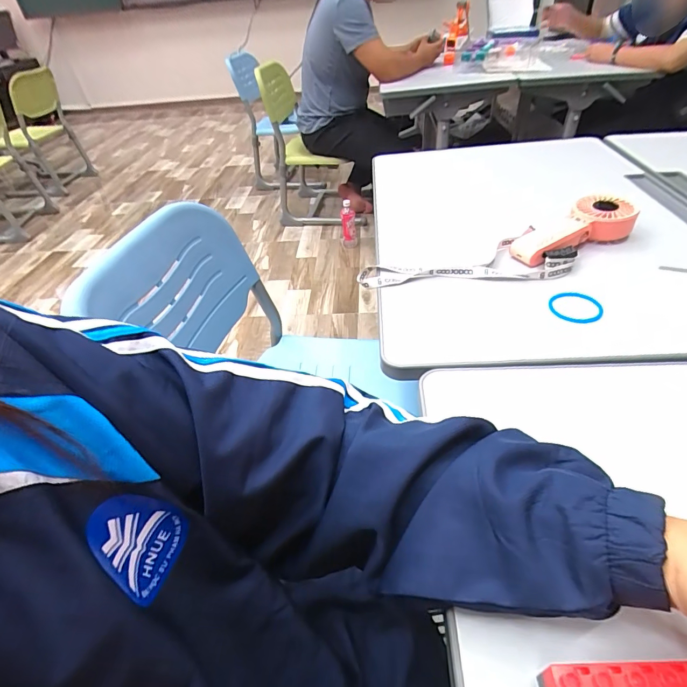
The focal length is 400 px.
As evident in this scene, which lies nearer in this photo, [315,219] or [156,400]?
[156,400]

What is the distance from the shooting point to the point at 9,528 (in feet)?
0.618

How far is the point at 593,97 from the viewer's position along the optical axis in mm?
1382

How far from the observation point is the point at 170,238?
60.8cm

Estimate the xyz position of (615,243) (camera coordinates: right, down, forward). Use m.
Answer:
(0.375, -0.137, 0.553)

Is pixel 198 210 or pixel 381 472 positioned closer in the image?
pixel 381 472

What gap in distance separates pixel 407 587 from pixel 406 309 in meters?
0.377

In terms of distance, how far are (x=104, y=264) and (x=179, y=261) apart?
0.107m

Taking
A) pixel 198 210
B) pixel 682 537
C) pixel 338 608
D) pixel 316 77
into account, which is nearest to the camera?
pixel 682 537

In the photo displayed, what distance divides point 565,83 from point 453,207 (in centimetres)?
69.4

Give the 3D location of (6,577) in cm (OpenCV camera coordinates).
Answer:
(-14.9, 10.3, 17.8)

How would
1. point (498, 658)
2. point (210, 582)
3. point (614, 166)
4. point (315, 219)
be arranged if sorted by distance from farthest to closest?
point (315, 219)
point (614, 166)
point (210, 582)
point (498, 658)

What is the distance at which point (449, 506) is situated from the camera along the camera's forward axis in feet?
0.846

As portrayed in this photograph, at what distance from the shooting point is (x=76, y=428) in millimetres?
219

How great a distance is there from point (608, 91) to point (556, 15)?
0.496m

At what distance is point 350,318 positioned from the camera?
1475 mm

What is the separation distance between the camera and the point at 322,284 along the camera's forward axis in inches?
68.21

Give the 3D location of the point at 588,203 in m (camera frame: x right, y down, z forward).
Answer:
(0.346, -0.198, 0.566)

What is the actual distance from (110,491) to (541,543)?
25.3 centimetres

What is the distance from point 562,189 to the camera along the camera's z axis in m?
1.005

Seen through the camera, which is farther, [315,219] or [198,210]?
[315,219]

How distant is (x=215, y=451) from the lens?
263 millimetres

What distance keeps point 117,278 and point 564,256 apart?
0.623m
